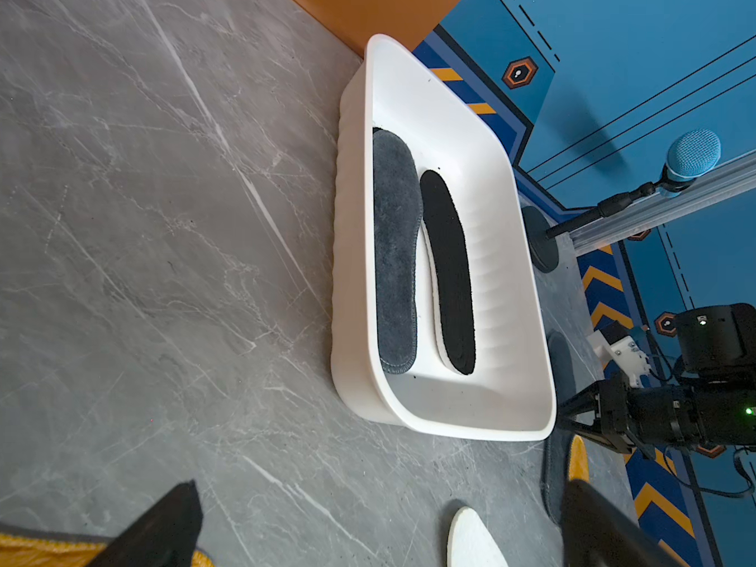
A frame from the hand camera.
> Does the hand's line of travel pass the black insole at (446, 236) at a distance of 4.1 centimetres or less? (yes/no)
No.
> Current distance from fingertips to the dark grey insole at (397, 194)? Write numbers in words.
Thirty-two centimetres.
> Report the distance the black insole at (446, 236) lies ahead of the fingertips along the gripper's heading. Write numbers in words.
Thirty-five centimetres.
